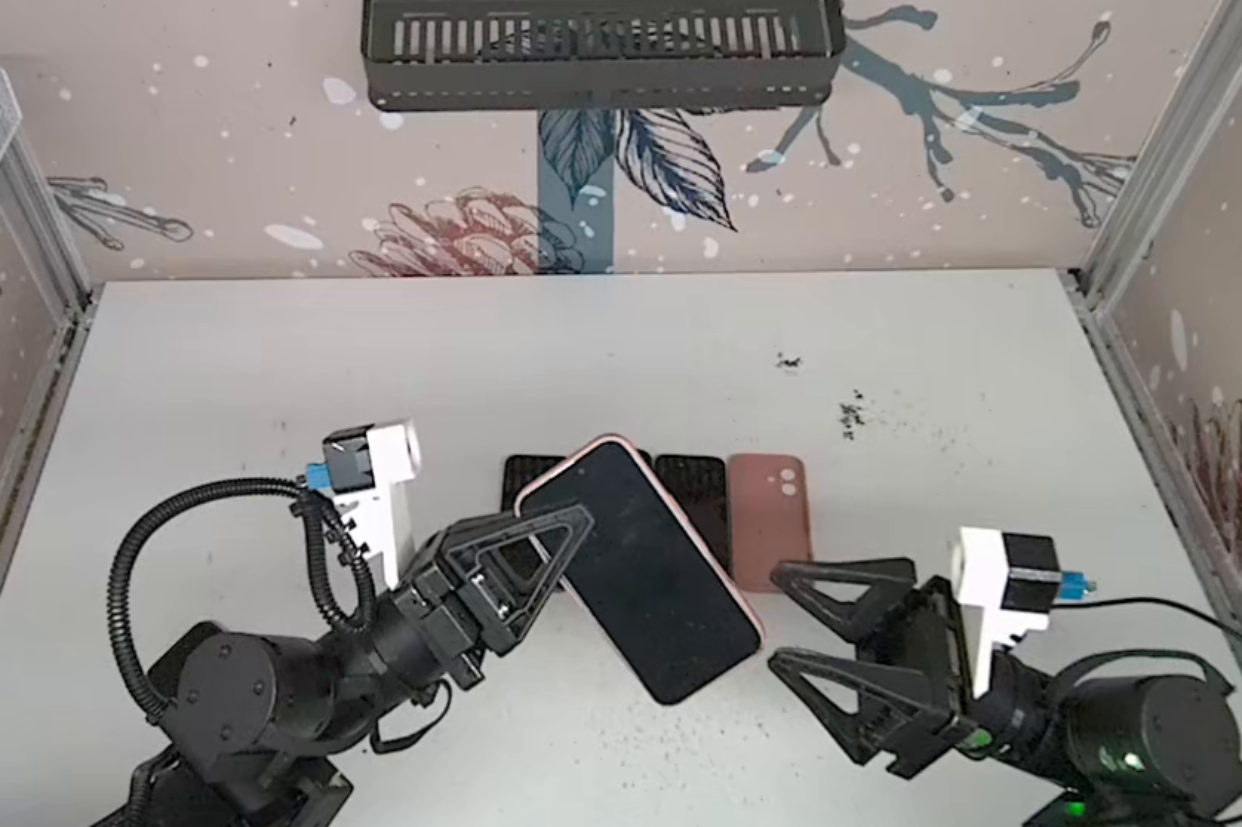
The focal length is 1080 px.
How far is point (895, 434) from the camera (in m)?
1.114
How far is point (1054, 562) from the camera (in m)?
0.535
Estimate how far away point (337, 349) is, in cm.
120.3
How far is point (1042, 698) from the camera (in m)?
0.594
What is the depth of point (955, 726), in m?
0.556
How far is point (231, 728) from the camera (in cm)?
51.7
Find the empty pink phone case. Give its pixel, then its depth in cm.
(769, 495), 106.1 cm
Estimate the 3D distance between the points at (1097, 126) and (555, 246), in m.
0.595
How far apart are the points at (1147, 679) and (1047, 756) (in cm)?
8.1
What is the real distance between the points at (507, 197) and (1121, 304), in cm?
73.5
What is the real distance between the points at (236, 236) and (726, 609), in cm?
84.5
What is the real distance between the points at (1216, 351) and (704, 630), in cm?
82.3
